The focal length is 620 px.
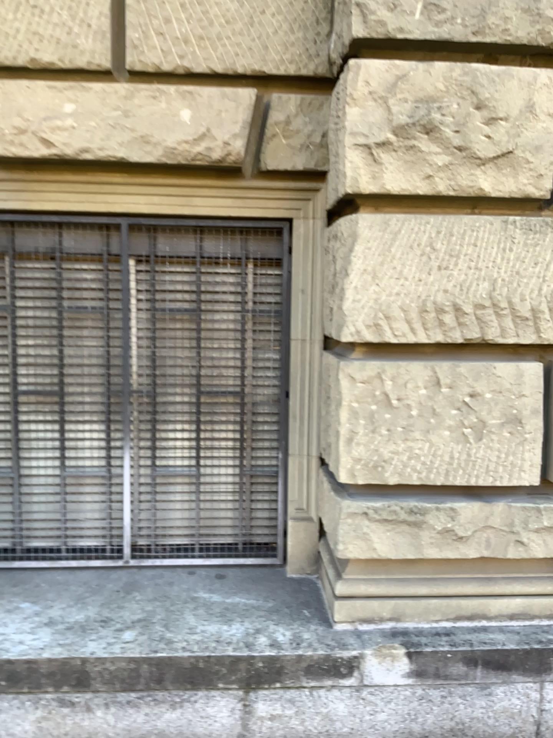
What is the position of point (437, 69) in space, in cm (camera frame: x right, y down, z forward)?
(56, -100, 211)

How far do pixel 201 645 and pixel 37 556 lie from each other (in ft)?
3.43

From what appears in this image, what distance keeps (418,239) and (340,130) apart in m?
0.47

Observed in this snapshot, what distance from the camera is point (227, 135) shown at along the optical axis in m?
2.37

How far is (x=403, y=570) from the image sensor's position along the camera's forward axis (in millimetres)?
2299

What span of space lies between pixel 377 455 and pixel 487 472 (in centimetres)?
41

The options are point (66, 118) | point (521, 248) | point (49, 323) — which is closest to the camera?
point (521, 248)

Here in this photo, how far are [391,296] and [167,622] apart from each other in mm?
1441

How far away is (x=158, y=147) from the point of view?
2.37 meters

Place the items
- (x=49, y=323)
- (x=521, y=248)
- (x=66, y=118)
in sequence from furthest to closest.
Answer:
1. (x=49, y=323)
2. (x=66, y=118)
3. (x=521, y=248)

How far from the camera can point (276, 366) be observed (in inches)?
108

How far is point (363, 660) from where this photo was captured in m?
2.16

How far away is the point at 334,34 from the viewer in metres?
2.41

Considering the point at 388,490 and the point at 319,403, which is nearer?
the point at 388,490

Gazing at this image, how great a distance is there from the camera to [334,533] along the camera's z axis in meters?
2.38

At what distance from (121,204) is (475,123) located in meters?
1.39

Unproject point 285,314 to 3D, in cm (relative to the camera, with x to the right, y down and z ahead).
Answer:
(4, -20, 270)

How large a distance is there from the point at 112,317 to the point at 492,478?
169 cm

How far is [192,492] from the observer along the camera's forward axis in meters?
2.83

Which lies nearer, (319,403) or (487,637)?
(487,637)

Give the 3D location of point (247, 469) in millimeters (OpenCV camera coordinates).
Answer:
(-126, 497, 2811)

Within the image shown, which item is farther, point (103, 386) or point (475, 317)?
point (103, 386)

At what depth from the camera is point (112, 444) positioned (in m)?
2.77
